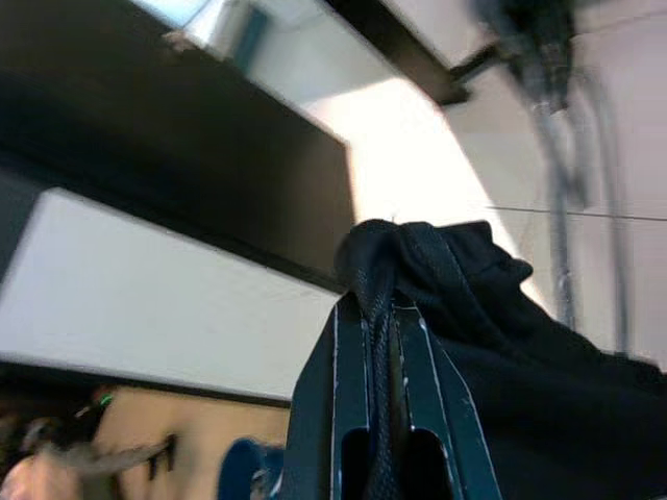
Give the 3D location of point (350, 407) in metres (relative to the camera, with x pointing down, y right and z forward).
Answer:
(0.026, 0.004, 0.069)

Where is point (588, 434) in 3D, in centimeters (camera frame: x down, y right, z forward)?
(4.7, 6.6, 10.4)

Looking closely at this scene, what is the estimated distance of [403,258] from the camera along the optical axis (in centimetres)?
10.4

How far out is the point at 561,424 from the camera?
0.104 meters

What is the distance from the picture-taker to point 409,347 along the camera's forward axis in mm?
79

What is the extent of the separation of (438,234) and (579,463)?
6.6cm

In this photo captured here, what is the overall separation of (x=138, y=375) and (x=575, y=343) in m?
0.946

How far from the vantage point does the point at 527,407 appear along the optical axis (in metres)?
0.104

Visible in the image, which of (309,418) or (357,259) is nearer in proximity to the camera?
(309,418)

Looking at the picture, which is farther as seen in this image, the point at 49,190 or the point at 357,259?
the point at 49,190

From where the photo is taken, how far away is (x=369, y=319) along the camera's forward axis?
8.7 centimetres

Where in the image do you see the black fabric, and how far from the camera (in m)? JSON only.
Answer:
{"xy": [439, 260], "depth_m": 0.103}

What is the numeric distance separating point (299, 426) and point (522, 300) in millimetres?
80

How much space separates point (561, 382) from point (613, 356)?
40mm

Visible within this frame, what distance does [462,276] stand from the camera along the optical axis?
105 millimetres

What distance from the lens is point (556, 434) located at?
10.3 cm

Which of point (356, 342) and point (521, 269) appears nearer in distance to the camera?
point (356, 342)

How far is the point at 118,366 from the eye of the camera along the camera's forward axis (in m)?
0.889
